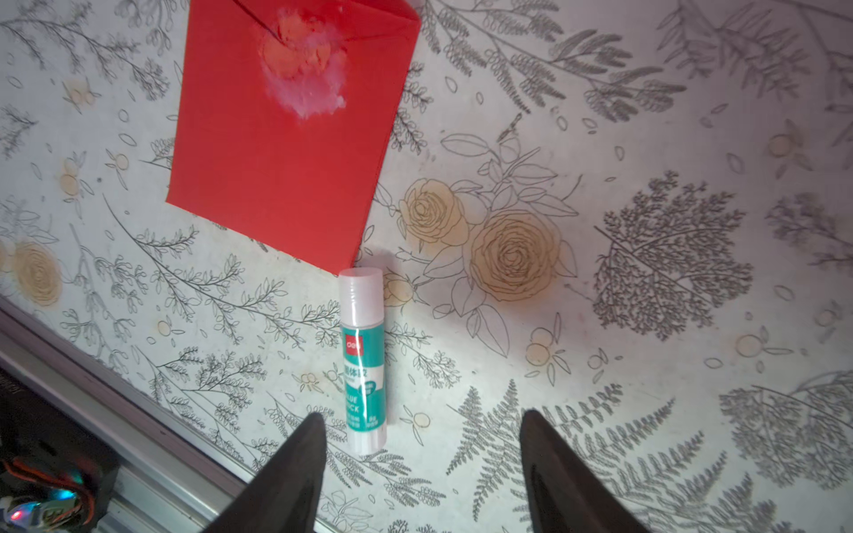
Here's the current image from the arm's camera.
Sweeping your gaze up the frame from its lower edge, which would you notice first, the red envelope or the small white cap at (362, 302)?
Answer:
the small white cap
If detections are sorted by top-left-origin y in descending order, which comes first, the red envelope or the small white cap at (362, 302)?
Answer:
the small white cap
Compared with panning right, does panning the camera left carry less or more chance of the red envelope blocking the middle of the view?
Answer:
more
